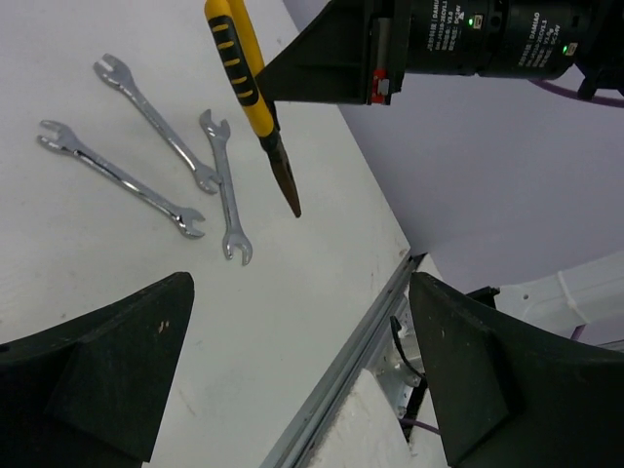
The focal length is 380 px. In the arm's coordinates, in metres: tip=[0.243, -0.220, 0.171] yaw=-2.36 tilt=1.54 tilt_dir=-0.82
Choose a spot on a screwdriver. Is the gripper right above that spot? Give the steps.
Screwdriver: pixel (228, 17)
Going straight down, the gripper lands at: (95, 373)
Gap right in the picture ≈ -0.054 m (measured parallel to the ground, though from here the point appears right of the landing spot)
Gap up in the picture ≈ 0.147 m
Picture right, in the arm's axes = (cos(yaw), sin(yaw)) = (cos(-2.36), sin(-2.36)) = (-0.710, -0.704)
Picture up, in the arm's axes = (-sin(yaw), cos(yaw)) = (0.704, -0.710)
Move = gap right · picture right + gap up · picture up = -0.054 · (-0.710, -0.704) + 0.147 · (0.704, -0.710) = (0.142, -0.066) m
New position = tip + move = (0.243, -0.220) + (0.142, -0.066) = (0.385, -0.286) m
Length of the move = √(0.142² + (-0.066)²) = 0.157 m
Lined up (within 0.02 m)? 0.157 ≥ 0.02, so no
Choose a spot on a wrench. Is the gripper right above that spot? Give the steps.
Wrench: pixel (65, 143)
Going straight down, the gripper lands at: (95, 373)
Gap right in the picture ≈ -0.078 m
Gap up in the picture ≈ 0.155 m
Picture right, in the arm's axes = (cos(yaw), sin(yaw)) = (cos(-2.36), sin(-2.36)) = (-0.710, -0.704)
Picture up, in the arm's axes = (-sin(yaw), cos(yaw)) = (0.704, -0.710)
Move = gap right · picture right + gap up · picture up = -0.078 · (-0.710, -0.704) + 0.155 · (0.704, -0.710) = (0.164, -0.055) m
New position = tip + move = (0.243, -0.220) + (0.164, -0.055) = (0.407, -0.275) m
Length of the move = √(0.164² + (-0.055)²) = 0.173 m
Lined up (within 0.02 m)? 0.173 ≥ 0.02, so no
